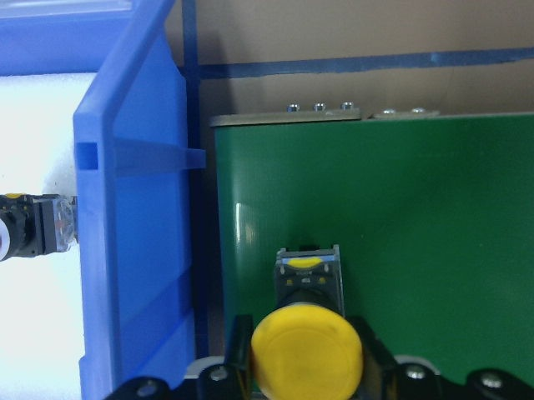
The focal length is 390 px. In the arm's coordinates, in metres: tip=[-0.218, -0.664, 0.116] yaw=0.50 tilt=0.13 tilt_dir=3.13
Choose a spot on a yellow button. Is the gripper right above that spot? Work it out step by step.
Yellow button: pixel (306, 347)
Spot straight below the gripper: (303, 303)
Gap right in the image ~ 0.004 m
Gap up in the image ~ 0.011 m, ignoring height (the point only appears below the landing spot because of the viewpoint)
Image right, in the arm's axes = (cos(yaw), sin(yaw)) = (cos(0.50), sin(0.50)) = (0.878, 0.479)
Image up, in the arm's axes = (-sin(yaw), cos(yaw)) = (-0.479, 0.878)
Move = gap right * image right + gap up * image up = 0.004 * (0.878, 0.479) + 0.011 * (-0.479, 0.878) = (-0.002, 0.012) m
New position = tip + move = (-0.218, -0.664) + (-0.002, 0.012) = (-0.220, -0.652) m
Length of the move = sqrt((-0.002)**2 + 0.012**2) = 0.012 m
Lined up (within 0.02 m)? 0.012 < 0.02, so yes
